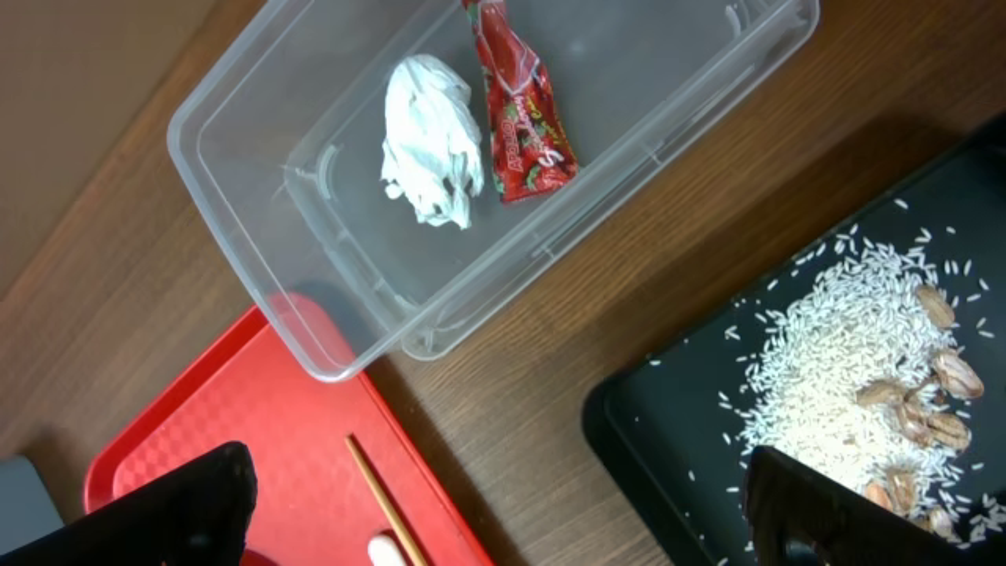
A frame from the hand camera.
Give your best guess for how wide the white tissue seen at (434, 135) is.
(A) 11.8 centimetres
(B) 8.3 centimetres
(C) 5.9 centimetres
C
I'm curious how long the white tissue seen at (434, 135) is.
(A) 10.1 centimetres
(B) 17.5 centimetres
A
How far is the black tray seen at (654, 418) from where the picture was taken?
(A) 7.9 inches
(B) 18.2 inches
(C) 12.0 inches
C
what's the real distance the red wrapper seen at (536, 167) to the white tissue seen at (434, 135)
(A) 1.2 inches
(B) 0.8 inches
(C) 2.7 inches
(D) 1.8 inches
C
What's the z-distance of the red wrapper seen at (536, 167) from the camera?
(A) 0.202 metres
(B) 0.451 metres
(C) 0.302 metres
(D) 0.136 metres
C
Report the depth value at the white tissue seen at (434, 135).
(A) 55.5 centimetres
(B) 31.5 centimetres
B
